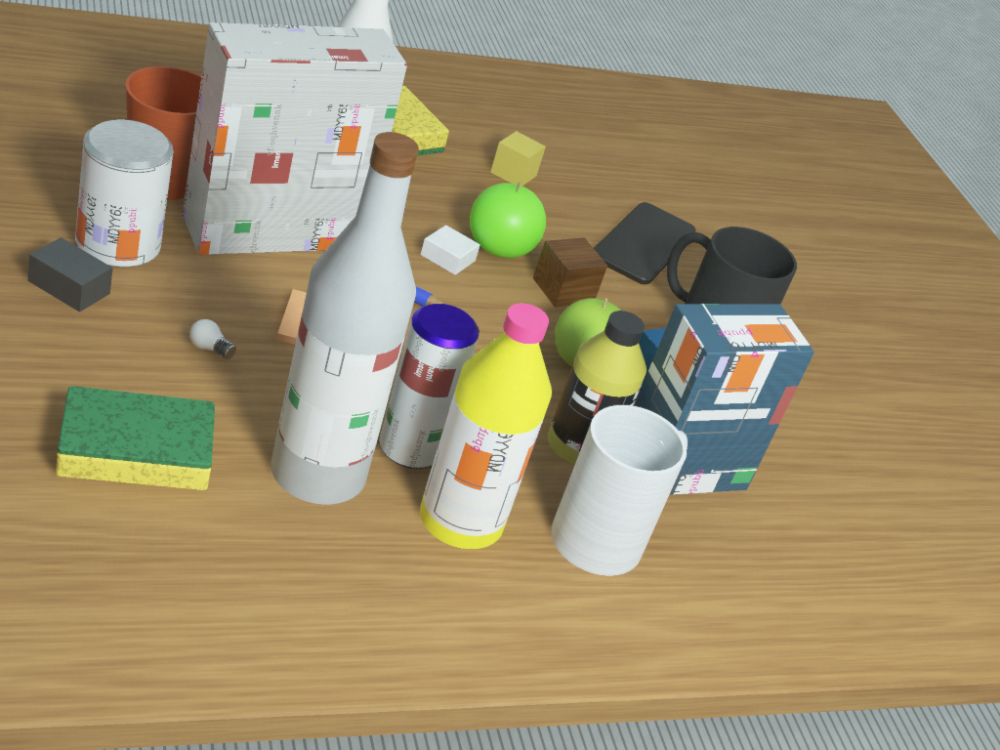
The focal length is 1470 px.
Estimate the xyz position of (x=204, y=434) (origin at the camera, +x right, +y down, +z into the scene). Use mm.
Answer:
(-224, 45, 1110)

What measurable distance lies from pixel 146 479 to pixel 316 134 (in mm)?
367

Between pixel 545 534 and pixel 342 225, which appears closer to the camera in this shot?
pixel 545 534

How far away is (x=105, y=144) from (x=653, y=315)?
21.31 inches

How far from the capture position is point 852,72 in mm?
4343

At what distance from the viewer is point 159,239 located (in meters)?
1.297

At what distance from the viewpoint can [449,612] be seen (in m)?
1.073

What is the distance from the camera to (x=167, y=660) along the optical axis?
97.7 centimetres

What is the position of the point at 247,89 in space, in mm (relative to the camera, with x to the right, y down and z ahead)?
(-212, -240, 1233)

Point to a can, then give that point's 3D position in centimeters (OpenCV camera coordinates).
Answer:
(123, 192), at (-31.6, -15.3, 123.2)

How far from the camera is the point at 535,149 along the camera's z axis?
5.099 feet

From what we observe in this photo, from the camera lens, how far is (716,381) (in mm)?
1156

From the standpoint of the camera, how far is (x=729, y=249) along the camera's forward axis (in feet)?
4.605

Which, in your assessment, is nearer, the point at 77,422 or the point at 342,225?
the point at 77,422

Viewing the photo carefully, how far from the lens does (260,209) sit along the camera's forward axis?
132.1cm

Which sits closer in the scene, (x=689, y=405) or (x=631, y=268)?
(x=689, y=405)

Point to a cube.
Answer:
(569,270)

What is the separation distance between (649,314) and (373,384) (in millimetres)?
451

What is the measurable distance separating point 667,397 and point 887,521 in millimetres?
248
